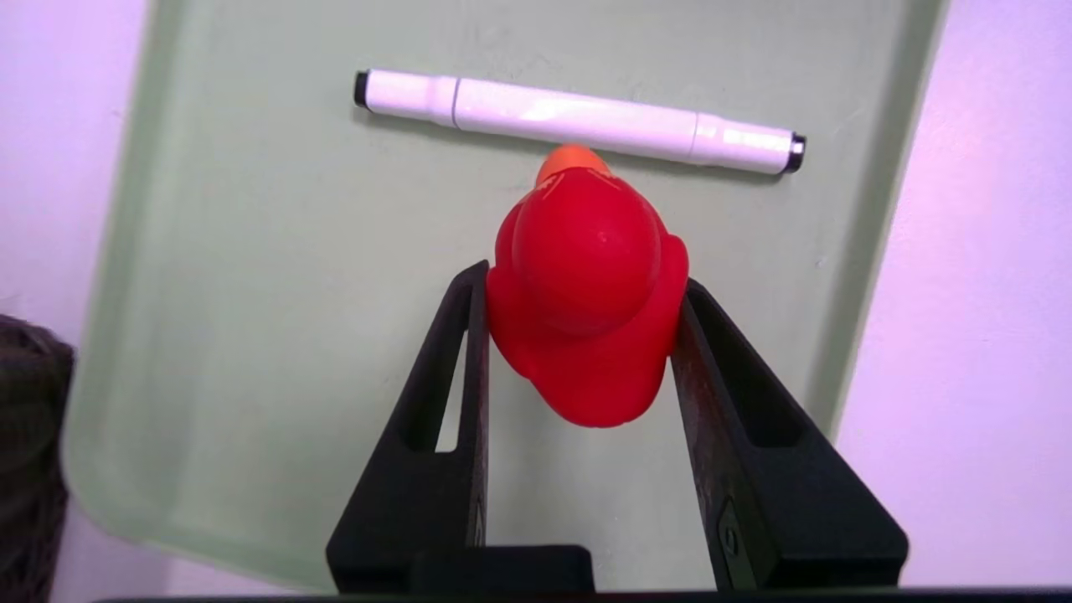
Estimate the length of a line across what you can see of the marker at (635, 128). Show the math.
Physical size ≈ 14.9 cm
Endpoints: (355, 87), (803, 154)
Apparent size = √((803 − 355)² + (154 − 87)²) = 453 px
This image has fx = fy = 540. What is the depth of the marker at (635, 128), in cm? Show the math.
Distance from the camera = focal length × physical size / apparent size = 540 × 14.9 / 453 = 17.8 cm
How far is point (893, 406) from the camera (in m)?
0.184
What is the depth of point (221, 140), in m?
0.204
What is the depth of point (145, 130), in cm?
20.2
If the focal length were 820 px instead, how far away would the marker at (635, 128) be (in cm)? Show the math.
Distance from the camera = focal length × physical size / apparent size = 820 × 14.9 / 453 = 27.0 cm
